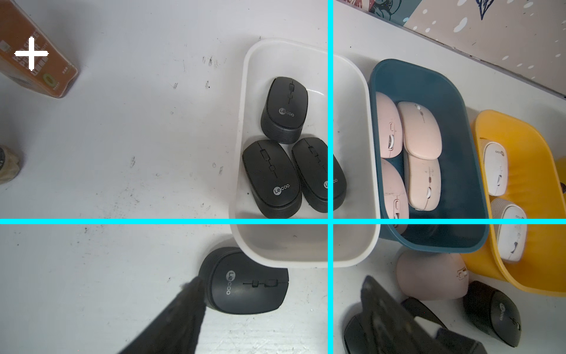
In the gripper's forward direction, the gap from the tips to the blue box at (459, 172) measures 20.2 centimeters.
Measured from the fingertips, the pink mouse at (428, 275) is 25.9 centimeters away.
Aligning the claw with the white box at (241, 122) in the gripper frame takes 4.2 centimeters to the left and 3.9 centimeters up.
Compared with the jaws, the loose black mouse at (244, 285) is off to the left.
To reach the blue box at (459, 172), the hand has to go right.
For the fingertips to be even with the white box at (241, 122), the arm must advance 14.2 centimeters.
